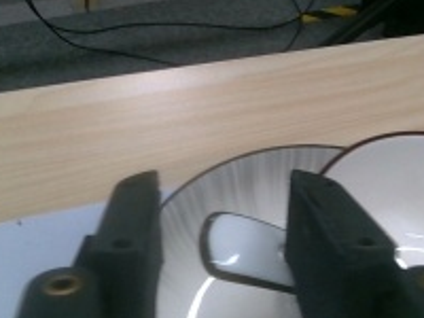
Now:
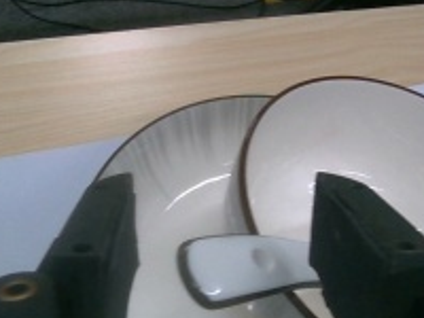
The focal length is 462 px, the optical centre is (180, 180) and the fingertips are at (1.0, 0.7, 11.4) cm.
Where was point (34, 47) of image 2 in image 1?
[69, 91]
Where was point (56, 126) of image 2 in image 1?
[90, 175]
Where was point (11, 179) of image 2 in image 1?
[43, 240]
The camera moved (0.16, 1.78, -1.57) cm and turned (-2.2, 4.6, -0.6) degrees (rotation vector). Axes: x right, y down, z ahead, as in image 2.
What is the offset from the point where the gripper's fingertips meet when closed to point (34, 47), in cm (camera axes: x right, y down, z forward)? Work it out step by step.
Same point in image 1: (69, 91)
Lens distortion: small
Without the rotation = (69, 91) rotated by (2.2, -4.6, 0.6) degrees = (29, 69)
Parallax in y = 69 - 47 = 22 px
Pixels from centre = 69 - 180 = -111 px
Depth = (focal length * move down - pixels from centre * move ahead) / parallax = (462 * 1.78 - (-111) * (-1.57)) / 22 = (822.36 - 174.27) / 22 = 648.09 / 22 = 29.5 cm
Right of the camera = (x - centre x) * depth / focal length = (34 - 180) * 29.5 / 462 = -9.3 cm
Down from the camera = (y - centre y) * depth / focal length = (47 - 180) * 29.5 / 462 = -8.5 cm
Offset = (right, down, depth) - fingertips = (-9.3, -8.5, 29.5) - (1.0, 0.7, 11.4) = (-10.3, -9.2, 18.1) cm
Would closing now pinch that exact spot? no
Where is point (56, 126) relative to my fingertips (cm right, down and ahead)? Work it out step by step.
Same point in image 1: (90, 175)
Lens distortion: small
Without the rotation = (90, 175) rotated by (2.2, -4.6, 0.6) degrees = (51, 156)
Parallax in y = 156 - 126 = 30 px
Pixels from centre = 156 - 180 = -24 px
Depth = (focal length * move down - pixels from centre * move ahead) / parallax = (462 * 1.78 - (-24) * (-1.57)) / 30 = (822.36 - 37.68) / 30 = 784.68 / 30 = 26.2 cm
Right of the camera = (x - centre x) * depth / focal length = (56 - 180) * 26.2 / 462 = -7.0 cm
Down from the camera = (y - centre y) * depth / focal length = (126 - 180) * 26.2 / 462 = -3.1 cm
Offset = (right, down, depth) - fingertips = (-7.0, -3.1, 26.2) - (1.0, 0.7, 11.4) = (-8.0, -3.8, 14.8) cm
Would closing now pinch that exact spot? no
